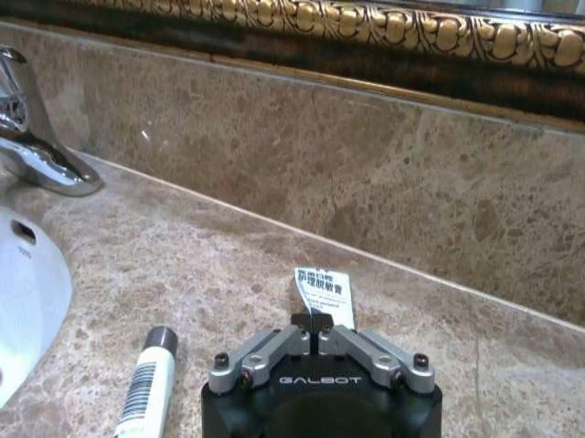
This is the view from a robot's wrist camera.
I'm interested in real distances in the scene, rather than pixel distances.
Checking: how far is pixel (195, 67) from pixel (494, 368)? Answer: 35.6cm
Checking: how far is pixel (216, 395) from pixel (286, 32)? Answer: 24.1cm
Checking: how far is pixel (333, 181) from pixel (513, 197)? Answer: 15.9cm
Depth comparison between pixel (216, 395) and pixel (286, 32): which is farther? Answer: pixel (286, 32)
Need depth of pixel (333, 181) from the camera. Answer: 31.0cm
Quick one: depth of pixel (195, 67)? Answer: 33.1cm
